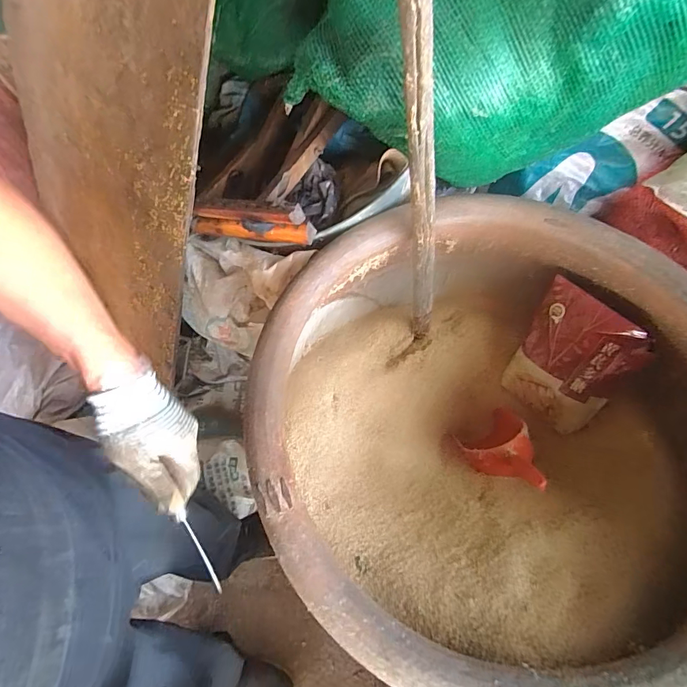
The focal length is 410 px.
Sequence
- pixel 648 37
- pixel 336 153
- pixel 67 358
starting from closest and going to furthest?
pixel 67 358 → pixel 648 37 → pixel 336 153

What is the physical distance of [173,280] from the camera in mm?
815

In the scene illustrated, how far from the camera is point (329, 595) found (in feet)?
1.576

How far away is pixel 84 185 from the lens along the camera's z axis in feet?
3.297

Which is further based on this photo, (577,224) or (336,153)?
(336,153)

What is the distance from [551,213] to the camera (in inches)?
28.56

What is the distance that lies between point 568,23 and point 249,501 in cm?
108.5

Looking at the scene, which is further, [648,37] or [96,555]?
[648,37]

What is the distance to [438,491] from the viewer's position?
2.504ft

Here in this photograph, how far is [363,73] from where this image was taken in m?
0.529

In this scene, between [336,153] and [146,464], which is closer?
[146,464]

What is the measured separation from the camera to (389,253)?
76.9 cm

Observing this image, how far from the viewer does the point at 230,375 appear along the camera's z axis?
1.187m

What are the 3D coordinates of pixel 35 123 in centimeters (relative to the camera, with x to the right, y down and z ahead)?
(-83.3, -59.4, 112.0)

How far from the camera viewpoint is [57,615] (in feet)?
0.941

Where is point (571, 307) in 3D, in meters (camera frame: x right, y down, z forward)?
(0.435, -0.069, 0.790)

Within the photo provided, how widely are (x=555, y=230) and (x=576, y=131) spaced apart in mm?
165

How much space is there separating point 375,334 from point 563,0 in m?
0.638

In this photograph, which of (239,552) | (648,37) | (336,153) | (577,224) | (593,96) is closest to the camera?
(648,37)

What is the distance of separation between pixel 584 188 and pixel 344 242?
488 mm

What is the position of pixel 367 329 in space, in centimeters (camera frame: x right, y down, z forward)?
(5.8, -3.2, 97.3)

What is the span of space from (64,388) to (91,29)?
799 mm

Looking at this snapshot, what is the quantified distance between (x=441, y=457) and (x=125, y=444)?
651mm
